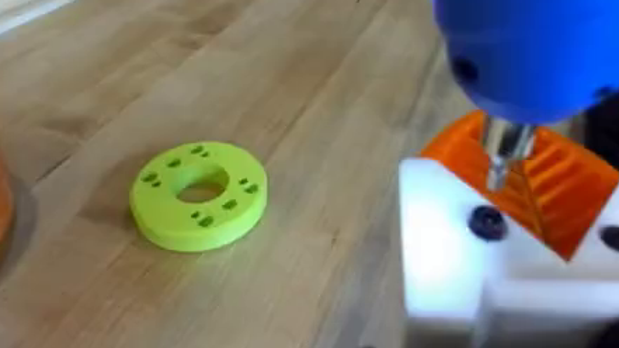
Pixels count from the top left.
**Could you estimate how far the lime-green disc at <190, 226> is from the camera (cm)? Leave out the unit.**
31.8

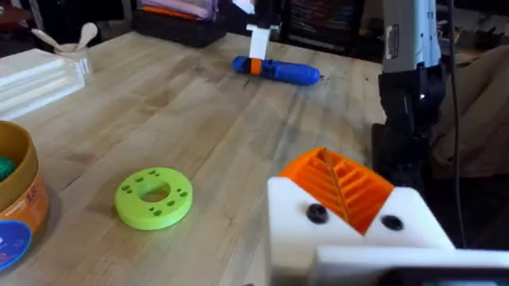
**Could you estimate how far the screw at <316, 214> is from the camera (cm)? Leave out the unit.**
11.0

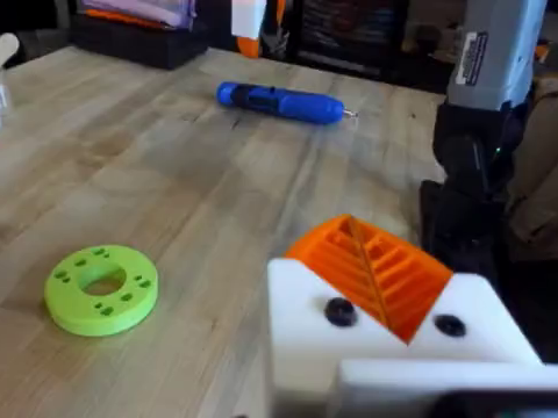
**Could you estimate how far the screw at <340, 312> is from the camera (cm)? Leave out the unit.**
11.0

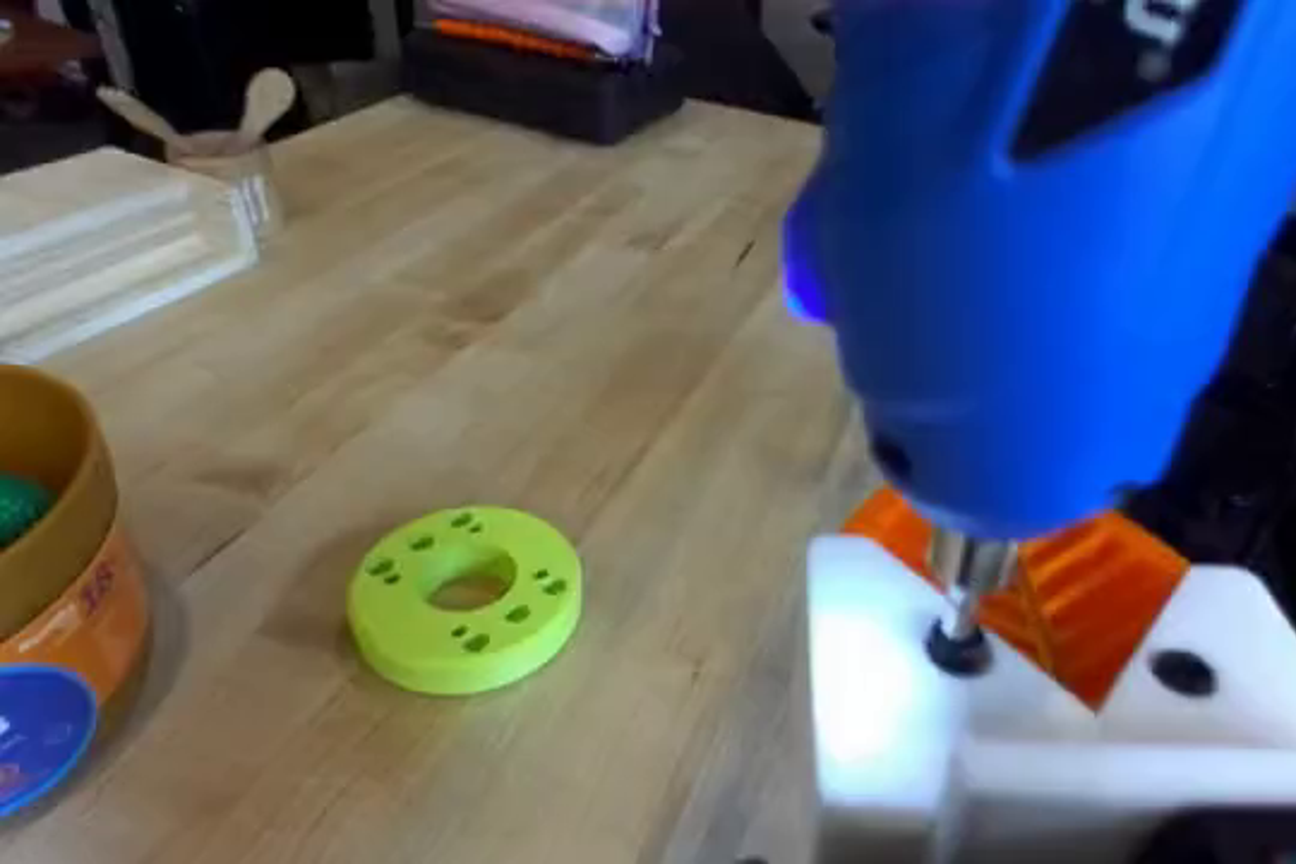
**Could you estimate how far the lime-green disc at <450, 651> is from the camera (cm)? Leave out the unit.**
31.8

